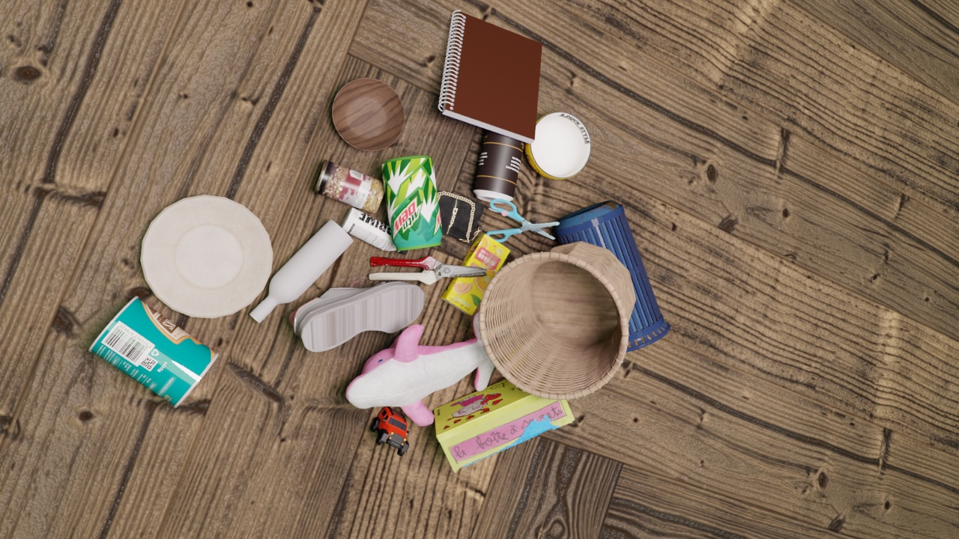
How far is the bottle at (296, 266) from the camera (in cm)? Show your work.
Edges: (253, 319), (343, 229)
Actual size ≈ 20.4 cm
Size in the image = √((343 - 253)² + (319 - 229)²) = 127 px
Focal length ≈ 690 px
Depth = focal length · actual size / size in the image = 690 · 20.4 / 127 = 110.8 cm
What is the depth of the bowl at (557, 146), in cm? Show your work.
Edges: (557, 112), (557, 179)
Actual size ≈ 12.0 cm
Size in the image = 179 - 112 = 67 px
Depth = focal length · actual size / size in the image = 690 · 12.0 / 67 = 123.6 cm
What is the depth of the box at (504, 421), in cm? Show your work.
Edges: (443, 451), (565, 400)
Actual size ≈ 22.2 cm
Size in the image = √((565 - 443)² + (451 - 400)²) = 132 px
Depth = focal length · actual size / size in the image = 690 · 22.2 / 132 = 116.0 cm
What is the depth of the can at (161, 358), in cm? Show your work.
Edges: (108, 322), (197, 384)
Actual size ≈ 16.0 cm
Size in the image = √((197 - 108)² + (384 - 322)²) = 108 px
Depth = focal length · actual size / size in the image = 690 · 16.0 / 108 = 102.2 cm
